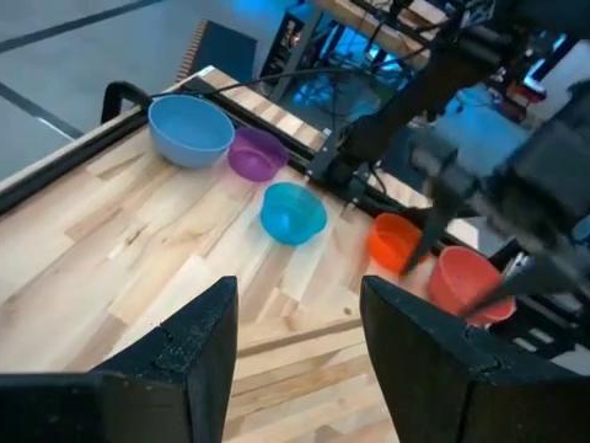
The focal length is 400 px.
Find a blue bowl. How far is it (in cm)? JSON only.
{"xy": [193, 131], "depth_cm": 76.6}
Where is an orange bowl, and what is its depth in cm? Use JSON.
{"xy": [392, 239], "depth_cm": 80.0}
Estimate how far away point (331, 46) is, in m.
3.243
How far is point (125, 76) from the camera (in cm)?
239.9
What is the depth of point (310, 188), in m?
0.835
